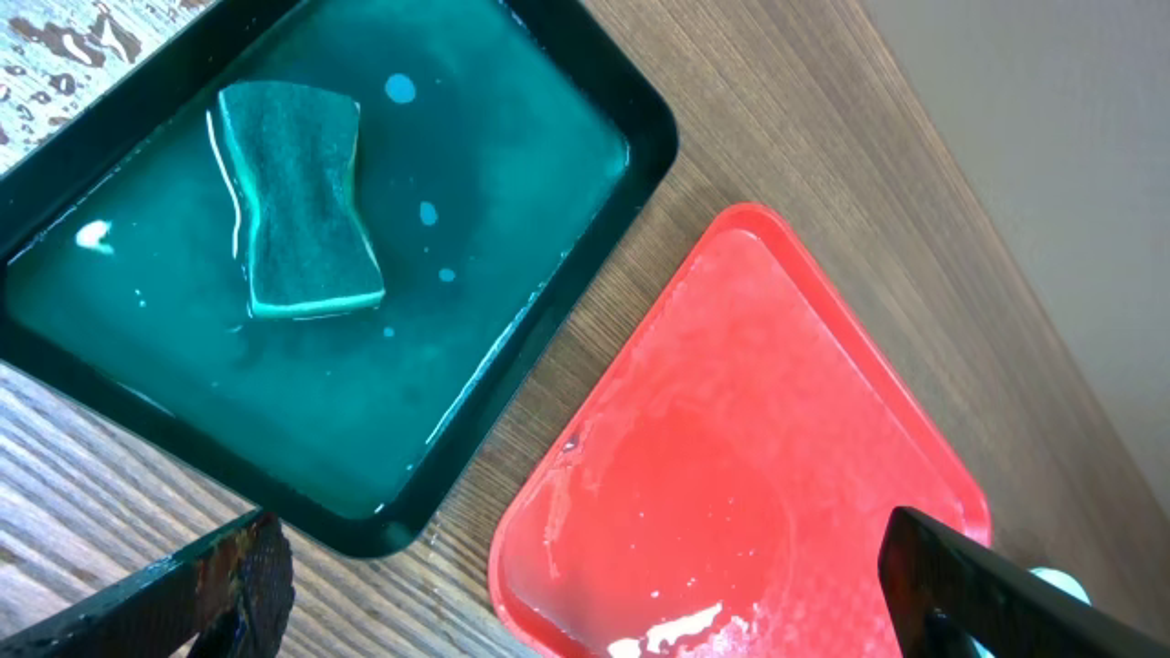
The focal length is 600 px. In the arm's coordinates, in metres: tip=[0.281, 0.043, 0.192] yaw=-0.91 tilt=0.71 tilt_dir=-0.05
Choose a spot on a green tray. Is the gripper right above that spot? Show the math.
Green tray: pixel (331, 412)
Where the gripper would land: (364, 424)
Gap right in the image ≈ -0.014 m
Gap up in the image ≈ 0.006 m
Image right, in the arm's axes = (cos(yaw), sin(yaw)) = (cos(-0.91), sin(-0.91)) = (0.614, -0.790)
Image up, in the arm's axes = (-sin(yaw), cos(yaw)) = (0.790, 0.614)
Move = gap right × image right + gap up × image up = -0.014 × (0.614, -0.790) + 0.006 × (0.790, 0.614) = (-0.004, 0.015) m
New position = tip + move = (0.281, 0.043) + (-0.004, 0.015) = (0.277, 0.058) m
Length of the move = √((-0.004)² + 0.015²) = 0.016 m
Lined up (within 0.02 m)? 0.016 < 0.02, so yes
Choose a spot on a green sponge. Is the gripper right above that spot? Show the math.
Green sponge: pixel (289, 121)
Where the gripper would land: (364, 424)
Gap right in the image ≈ -0.037 m
Gap up in the image ≈ 0.125 m
Image right, in the arm's axes = (cos(yaw), sin(yaw)) = (cos(-0.91), sin(-0.91)) = (0.614, -0.790)
Image up, in the arm's axes = (-sin(yaw), cos(yaw)) = (0.790, 0.614)
Move = gap right × image right + gap up × image up = -0.037 × (0.614, -0.790) + 0.125 × (0.790, 0.614) = (0.076, 0.106) m
New position = tip + move = (0.281, 0.043) + (0.076, 0.106) = (0.357, 0.149) m
Length of the move = √(0.076² + 0.106²) = 0.130 m
Lined up (within 0.02 m)? 0.130 ≥ 0.02, so no
